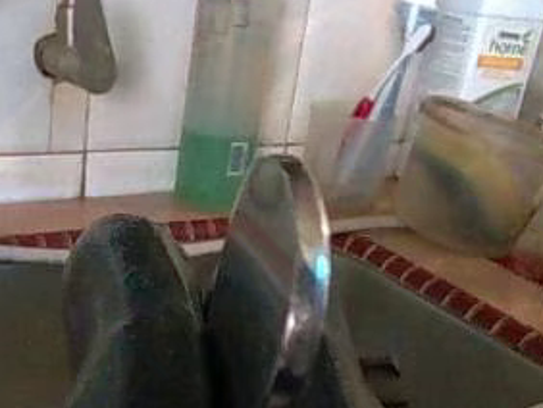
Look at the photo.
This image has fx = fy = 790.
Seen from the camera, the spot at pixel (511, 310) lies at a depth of 51.6 cm.
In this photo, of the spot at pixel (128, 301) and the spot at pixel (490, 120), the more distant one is the spot at pixel (490, 120).
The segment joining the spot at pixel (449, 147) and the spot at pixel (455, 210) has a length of 4.8 cm.
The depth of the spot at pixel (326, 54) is 68.9 cm.
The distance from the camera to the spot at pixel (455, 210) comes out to 59.8 cm.
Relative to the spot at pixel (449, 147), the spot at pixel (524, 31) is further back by 11.3 cm.
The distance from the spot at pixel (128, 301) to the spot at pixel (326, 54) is 63.2 cm.
